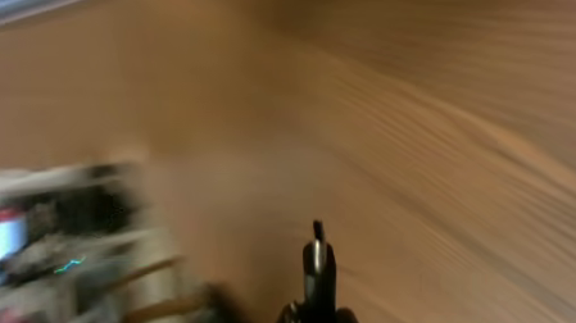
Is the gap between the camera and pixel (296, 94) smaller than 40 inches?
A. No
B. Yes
B.
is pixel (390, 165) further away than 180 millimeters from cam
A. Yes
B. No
A.
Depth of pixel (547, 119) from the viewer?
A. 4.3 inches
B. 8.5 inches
B.
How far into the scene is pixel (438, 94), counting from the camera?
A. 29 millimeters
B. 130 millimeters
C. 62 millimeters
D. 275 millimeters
D.
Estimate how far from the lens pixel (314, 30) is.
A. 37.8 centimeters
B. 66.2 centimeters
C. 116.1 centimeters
A.
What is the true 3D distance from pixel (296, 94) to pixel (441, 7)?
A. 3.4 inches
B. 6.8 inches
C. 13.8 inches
B.
